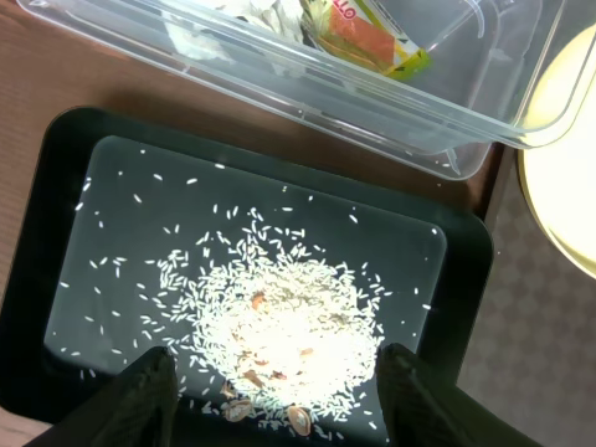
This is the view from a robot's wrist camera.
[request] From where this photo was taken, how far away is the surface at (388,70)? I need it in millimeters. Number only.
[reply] 255
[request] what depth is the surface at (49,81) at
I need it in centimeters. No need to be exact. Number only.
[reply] 26
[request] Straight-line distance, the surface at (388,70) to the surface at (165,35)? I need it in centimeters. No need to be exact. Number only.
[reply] 14
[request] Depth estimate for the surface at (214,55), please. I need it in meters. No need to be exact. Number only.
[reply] 0.25
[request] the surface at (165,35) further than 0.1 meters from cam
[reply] Yes
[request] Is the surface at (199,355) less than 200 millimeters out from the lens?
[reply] No
